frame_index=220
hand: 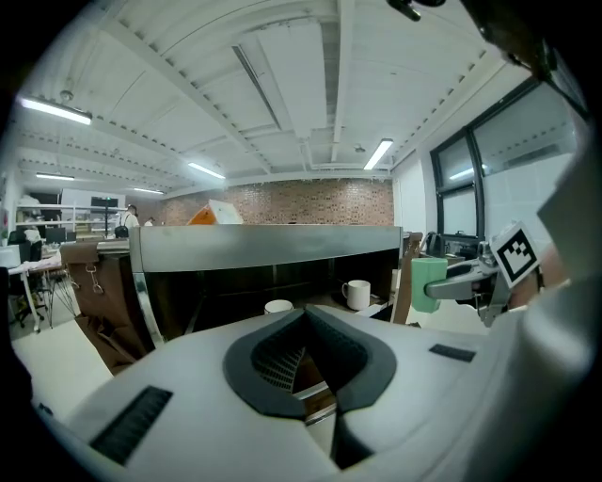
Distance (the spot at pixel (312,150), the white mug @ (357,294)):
320 centimetres
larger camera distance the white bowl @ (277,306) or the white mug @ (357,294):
the white mug
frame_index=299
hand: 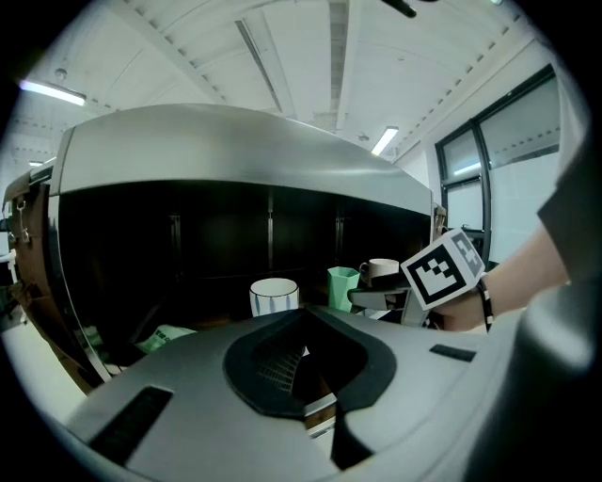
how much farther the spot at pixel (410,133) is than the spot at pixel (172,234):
167 centimetres
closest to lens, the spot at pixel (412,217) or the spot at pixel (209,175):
the spot at pixel (209,175)
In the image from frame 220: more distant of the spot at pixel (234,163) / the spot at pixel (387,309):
the spot at pixel (234,163)
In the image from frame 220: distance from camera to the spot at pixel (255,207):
393 centimetres
